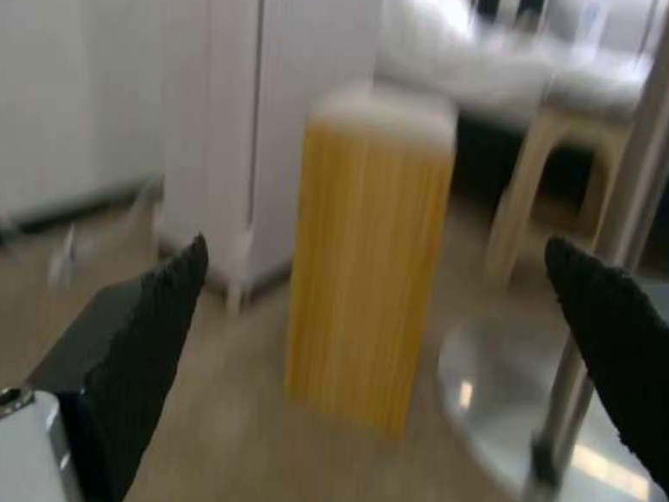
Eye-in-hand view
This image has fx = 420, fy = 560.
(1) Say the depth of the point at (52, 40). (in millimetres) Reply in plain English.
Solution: Measured from the camera, the point at (52, 40) is 1020 millimetres away.
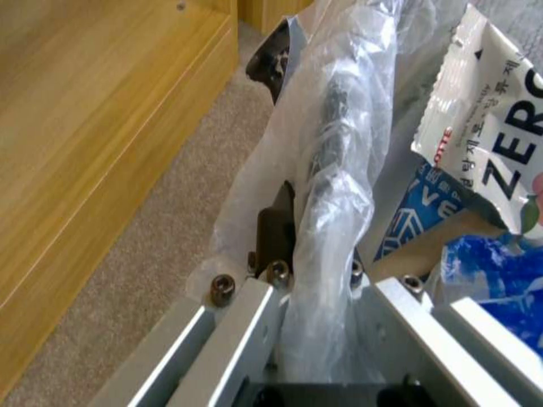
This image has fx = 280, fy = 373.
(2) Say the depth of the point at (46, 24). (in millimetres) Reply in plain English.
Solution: Measured from the camera, the point at (46, 24) is 382 millimetres away.
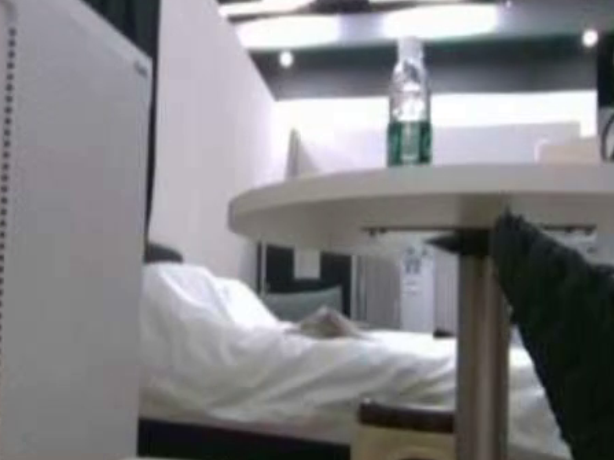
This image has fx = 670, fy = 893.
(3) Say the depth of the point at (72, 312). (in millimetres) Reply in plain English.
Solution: Measured from the camera, the point at (72, 312) is 1156 millimetres away.
